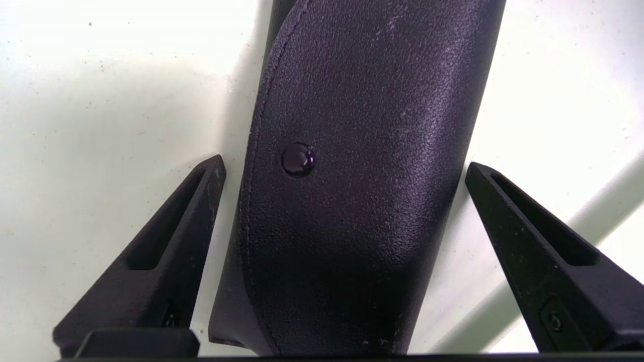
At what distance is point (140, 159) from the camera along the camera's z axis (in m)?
0.124

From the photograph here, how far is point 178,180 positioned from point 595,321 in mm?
130

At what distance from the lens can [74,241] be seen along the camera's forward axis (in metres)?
0.127

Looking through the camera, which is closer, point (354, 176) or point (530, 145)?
point (354, 176)

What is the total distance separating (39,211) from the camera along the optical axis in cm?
12.5

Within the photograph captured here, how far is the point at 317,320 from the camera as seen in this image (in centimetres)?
9.7

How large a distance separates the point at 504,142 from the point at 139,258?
132 millimetres

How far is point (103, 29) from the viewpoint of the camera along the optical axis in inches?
4.60

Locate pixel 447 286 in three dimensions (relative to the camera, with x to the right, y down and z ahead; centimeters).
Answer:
(5.4, 4.4, 13.7)

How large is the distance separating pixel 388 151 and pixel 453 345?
0.337 feet

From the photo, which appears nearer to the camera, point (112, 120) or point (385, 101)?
point (385, 101)

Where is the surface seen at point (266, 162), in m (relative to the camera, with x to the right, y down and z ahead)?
(-0.016, -0.006, 0.095)

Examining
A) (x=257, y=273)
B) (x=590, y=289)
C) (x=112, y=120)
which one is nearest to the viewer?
(x=590, y=289)

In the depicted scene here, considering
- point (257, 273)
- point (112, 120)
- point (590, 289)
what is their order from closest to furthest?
point (590, 289)
point (257, 273)
point (112, 120)

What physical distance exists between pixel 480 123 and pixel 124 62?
0.138 m

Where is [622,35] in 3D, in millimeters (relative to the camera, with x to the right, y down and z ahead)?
(117, -57, 125)

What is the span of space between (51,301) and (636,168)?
24.6cm

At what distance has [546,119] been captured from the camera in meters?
0.128

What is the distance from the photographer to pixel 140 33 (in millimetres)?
118

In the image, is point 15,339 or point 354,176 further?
point 15,339

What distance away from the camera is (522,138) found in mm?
129

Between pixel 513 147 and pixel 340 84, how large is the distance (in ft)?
0.275

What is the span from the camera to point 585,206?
0.134 meters
